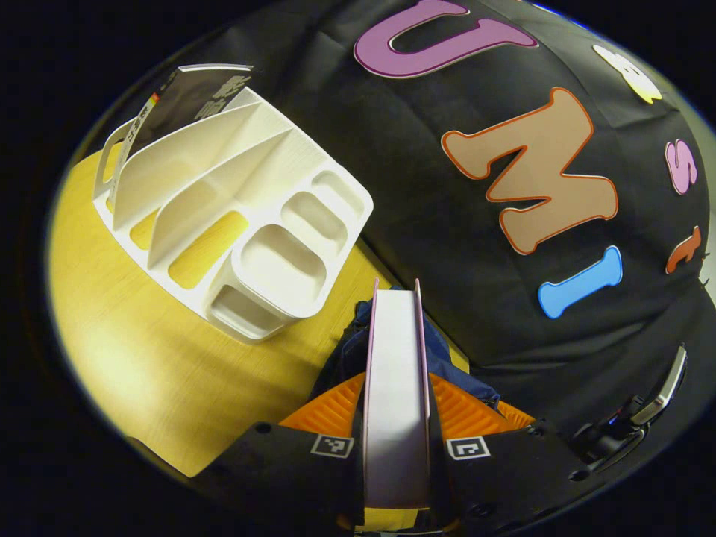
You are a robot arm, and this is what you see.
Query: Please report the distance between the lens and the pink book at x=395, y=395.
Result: The pink book at x=395, y=395 appears at a camera distance of 10.4 cm.
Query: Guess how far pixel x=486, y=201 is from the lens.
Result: The distance between the lens and pixel x=486, y=201 is 39.4 cm.
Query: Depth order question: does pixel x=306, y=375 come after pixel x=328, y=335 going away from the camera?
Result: No.
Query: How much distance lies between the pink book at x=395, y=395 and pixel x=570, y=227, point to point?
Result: As the crow flies, the pink book at x=395, y=395 to pixel x=570, y=227 is 54.0 cm.
